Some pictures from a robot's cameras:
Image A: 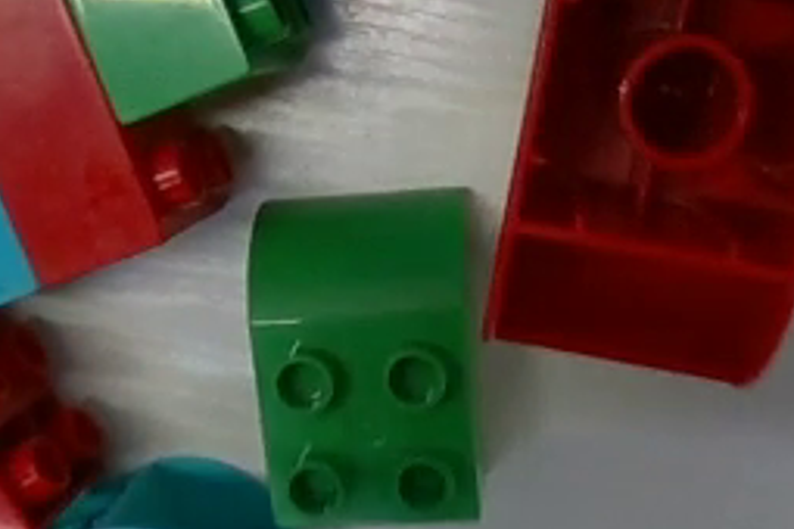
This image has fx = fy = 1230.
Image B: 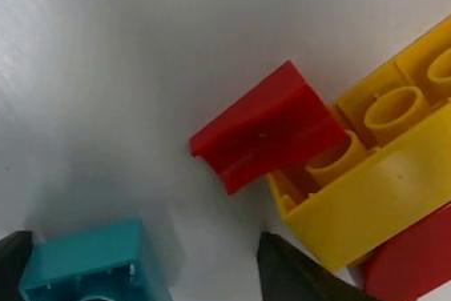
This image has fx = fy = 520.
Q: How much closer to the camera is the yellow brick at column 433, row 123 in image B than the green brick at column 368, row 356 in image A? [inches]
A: 3.1
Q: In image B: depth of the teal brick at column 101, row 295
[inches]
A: 5.1
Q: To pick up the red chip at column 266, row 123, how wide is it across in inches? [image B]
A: 0.8
